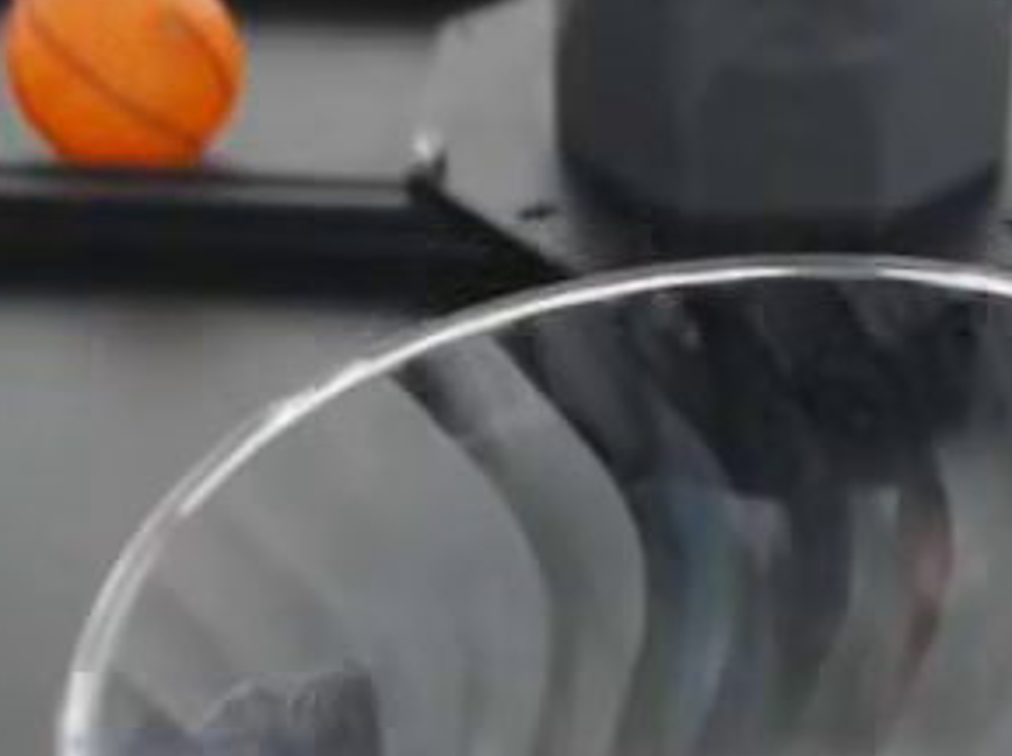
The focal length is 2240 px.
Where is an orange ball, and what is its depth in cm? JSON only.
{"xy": [120, 47], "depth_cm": 60.1}
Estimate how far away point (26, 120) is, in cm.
61.3
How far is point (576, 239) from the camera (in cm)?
57.2
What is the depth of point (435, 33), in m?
0.711
